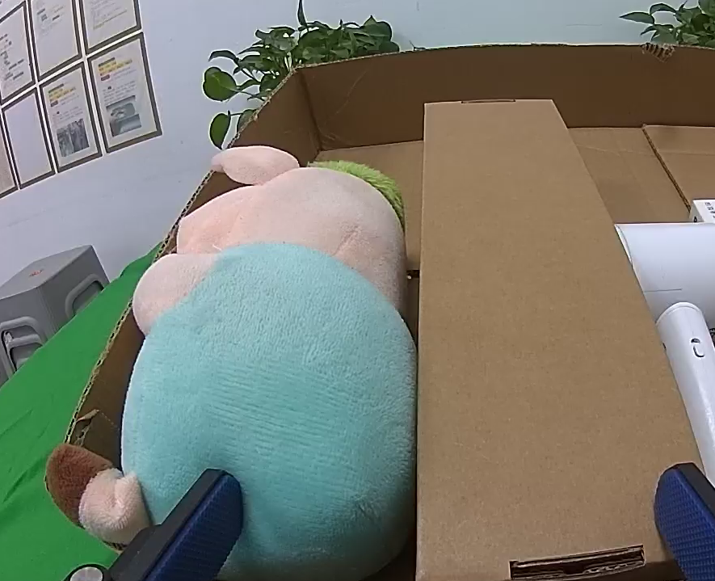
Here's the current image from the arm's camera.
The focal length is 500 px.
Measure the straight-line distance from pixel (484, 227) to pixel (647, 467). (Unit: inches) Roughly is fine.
4

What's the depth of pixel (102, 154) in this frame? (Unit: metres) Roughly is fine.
1.72

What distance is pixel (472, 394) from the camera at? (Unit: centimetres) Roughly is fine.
14

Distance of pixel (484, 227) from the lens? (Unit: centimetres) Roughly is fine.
19

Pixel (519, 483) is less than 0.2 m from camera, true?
Yes

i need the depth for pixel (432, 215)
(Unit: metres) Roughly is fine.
0.20

